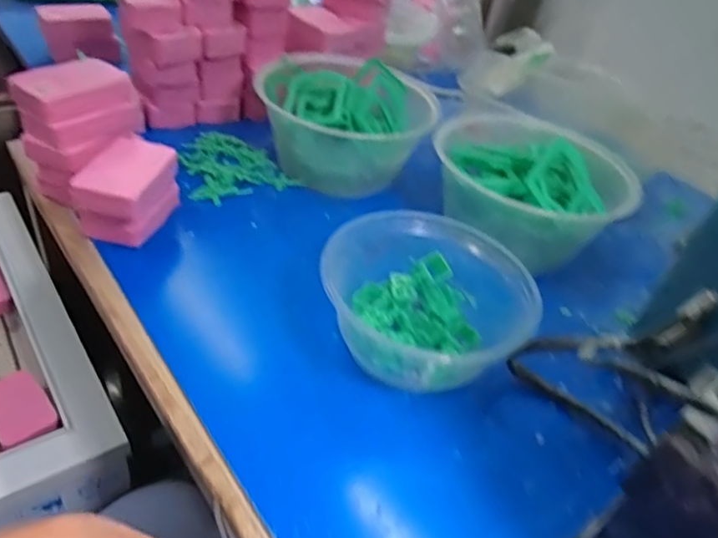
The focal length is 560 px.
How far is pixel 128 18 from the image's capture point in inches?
18.48

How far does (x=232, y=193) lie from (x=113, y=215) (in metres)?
0.121

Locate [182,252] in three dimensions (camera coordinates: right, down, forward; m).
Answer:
(-0.139, -0.013, 0.442)

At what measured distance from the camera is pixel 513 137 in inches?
20.17

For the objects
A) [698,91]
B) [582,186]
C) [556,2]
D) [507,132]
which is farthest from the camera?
[556,2]

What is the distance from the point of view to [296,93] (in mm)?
498

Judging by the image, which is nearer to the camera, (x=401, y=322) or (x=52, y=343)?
(x=401, y=322)

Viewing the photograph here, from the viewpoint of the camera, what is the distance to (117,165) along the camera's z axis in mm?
389

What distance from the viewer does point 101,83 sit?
41.0 cm

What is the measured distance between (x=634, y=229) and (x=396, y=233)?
28.0 centimetres

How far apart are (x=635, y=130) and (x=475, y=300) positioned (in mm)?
372

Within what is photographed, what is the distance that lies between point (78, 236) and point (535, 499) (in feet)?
1.126

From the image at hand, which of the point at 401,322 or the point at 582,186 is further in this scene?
the point at 582,186

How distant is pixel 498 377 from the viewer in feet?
1.195

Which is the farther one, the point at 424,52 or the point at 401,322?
the point at 424,52

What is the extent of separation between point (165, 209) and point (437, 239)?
0.694 ft

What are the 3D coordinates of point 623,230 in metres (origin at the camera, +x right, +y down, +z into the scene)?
(0.250, -0.036, 0.533)

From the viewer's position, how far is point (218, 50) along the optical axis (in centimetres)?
53.0

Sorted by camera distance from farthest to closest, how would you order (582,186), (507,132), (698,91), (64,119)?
(698,91) → (507,132) → (582,186) → (64,119)

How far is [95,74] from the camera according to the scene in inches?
16.29

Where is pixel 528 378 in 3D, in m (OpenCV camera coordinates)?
(0.110, 0.071, 0.366)

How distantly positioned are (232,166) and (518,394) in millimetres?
315

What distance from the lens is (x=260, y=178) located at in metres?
0.508
